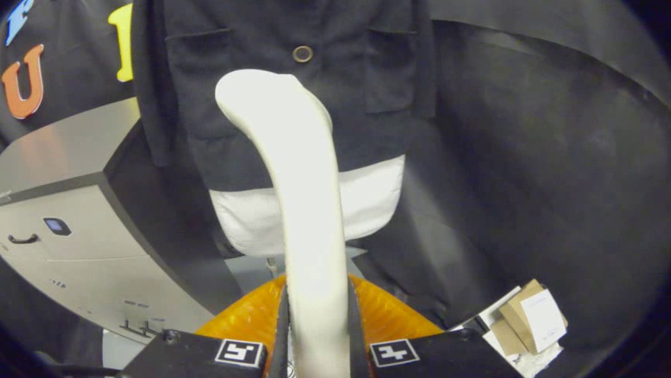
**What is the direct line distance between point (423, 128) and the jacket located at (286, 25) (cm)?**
63.5 cm

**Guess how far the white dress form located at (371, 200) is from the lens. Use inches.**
17.2 in

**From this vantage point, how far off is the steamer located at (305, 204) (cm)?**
11.8 cm

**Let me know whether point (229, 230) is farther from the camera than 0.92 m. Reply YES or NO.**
NO

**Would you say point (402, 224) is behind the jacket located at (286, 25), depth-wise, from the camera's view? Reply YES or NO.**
YES

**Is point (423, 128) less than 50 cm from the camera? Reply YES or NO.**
NO

